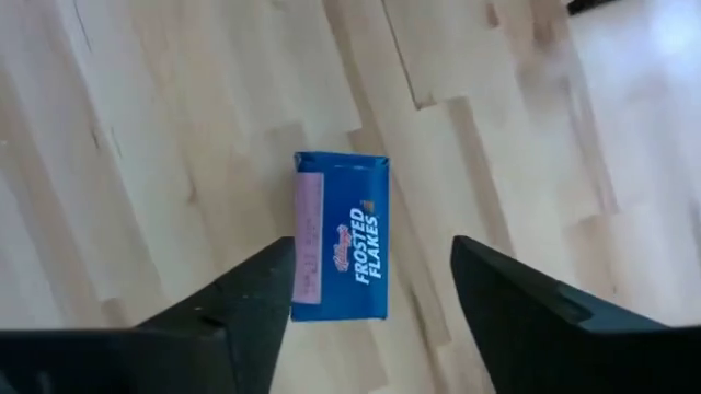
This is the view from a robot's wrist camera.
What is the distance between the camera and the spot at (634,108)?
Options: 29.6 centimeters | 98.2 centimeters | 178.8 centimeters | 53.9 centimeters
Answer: 29.6 centimeters
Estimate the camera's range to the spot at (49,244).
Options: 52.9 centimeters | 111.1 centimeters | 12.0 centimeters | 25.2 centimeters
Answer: 25.2 centimeters
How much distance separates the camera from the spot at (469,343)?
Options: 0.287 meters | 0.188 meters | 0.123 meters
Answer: 0.287 meters
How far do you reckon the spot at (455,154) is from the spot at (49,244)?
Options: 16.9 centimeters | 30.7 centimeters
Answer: 30.7 centimeters
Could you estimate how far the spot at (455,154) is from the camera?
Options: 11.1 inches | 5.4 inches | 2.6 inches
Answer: 11.1 inches
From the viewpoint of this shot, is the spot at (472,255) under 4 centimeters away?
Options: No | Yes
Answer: No
